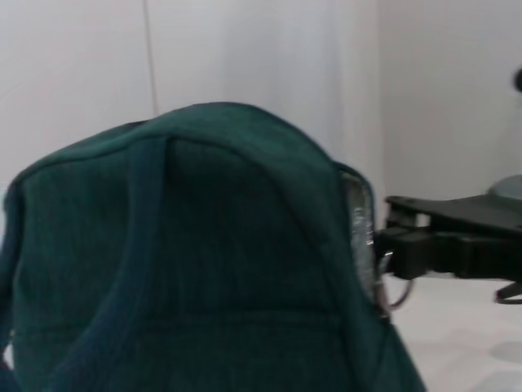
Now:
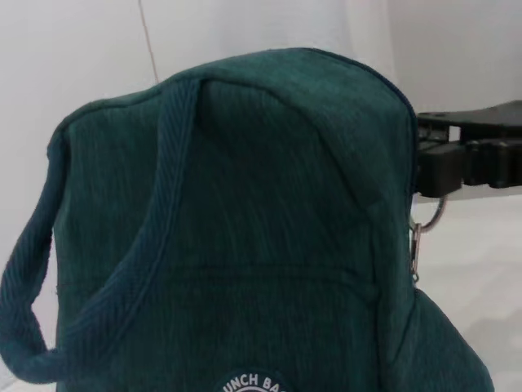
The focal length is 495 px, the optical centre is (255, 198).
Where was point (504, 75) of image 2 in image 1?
[481, 162]
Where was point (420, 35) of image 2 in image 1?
[406, 114]
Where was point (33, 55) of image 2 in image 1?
[42, 88]
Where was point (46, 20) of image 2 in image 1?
[61, 57]
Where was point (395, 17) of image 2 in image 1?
[385, 95]
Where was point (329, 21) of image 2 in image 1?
[323, 91]
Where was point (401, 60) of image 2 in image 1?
[386, 135]
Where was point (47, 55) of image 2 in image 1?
[56, 89]
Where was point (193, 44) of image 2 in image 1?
[194, 96]
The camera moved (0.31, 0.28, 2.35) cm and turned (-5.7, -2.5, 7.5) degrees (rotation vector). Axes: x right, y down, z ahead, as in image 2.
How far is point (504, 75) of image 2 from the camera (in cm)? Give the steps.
Match in image 1: (481, 162)
Lens distortion: small
With the camera's turn undone = (481, 162) rotated by (5.7, 2.5, -7.5) degrees = (501, 79)
Parallax in y = 79 − 75 = 4 px, too small to triangulate
Depth by eye ≈ 141.4 cm
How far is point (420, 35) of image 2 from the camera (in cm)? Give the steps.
Match in image 1: (406, 114)
Lens distortion: small
With the camera's turn undone = (406, 114) rotated by (5.7, 2.5, -7.5) degrees = (418, 39)
Parallax in y = 39 − 35 = 4 px, too small to triangulate
Depth by eye ≈ 148.4 cm
